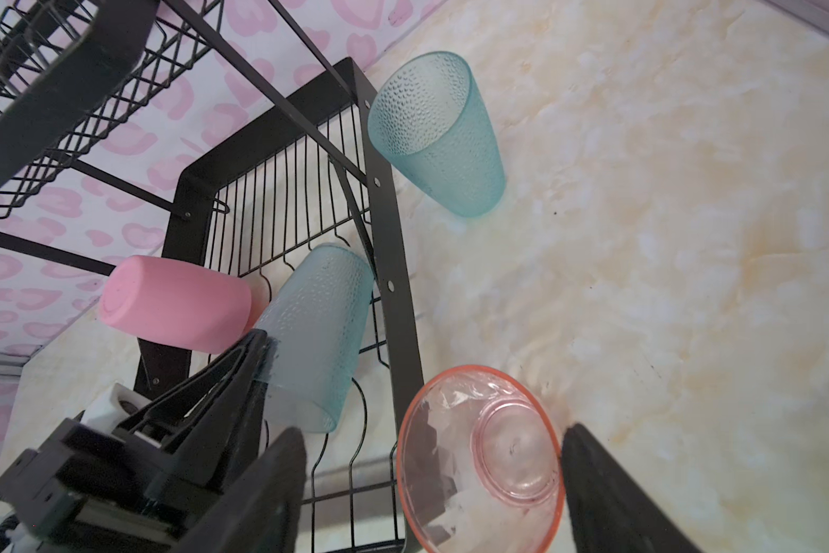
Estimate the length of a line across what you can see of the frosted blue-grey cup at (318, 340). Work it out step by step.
True size: about 6.7 cm
Endpoints: (254, 326), (358, 350)
Apparent size = sqrt((358 - 254)^2 + (350 - 326)^2) = 107 px
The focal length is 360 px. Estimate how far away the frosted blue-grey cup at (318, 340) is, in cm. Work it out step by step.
Distance from the camera = focal length * true size / apparent size = 360 * 6.7 / 107 = 22.5 cm
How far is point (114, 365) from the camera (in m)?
0.51
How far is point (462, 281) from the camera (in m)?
0.30
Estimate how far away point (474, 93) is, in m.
0.22
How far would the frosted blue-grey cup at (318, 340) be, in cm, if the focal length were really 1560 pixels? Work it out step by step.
Distance from the camera = focal length * true size / apparent size = 1560 * 6.7 / 107 = 97.7 cm
